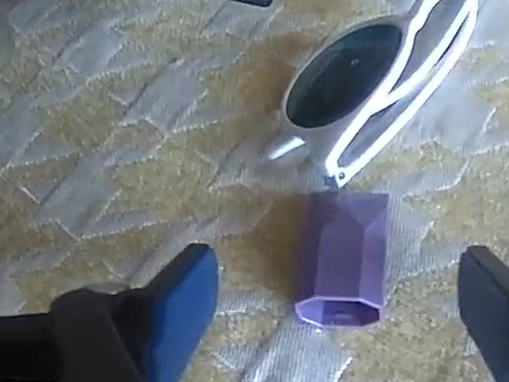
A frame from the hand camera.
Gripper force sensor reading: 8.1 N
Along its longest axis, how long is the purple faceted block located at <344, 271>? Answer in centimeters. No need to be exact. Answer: 4 cm
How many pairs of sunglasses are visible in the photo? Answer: One pair
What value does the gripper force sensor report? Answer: The gripper force sensor reports 8.1 N.
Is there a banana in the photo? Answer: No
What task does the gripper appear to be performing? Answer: The gripper appears to be reaching for the purple faceted object on the patterned fabric.
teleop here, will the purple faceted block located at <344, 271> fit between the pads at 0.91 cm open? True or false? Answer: false
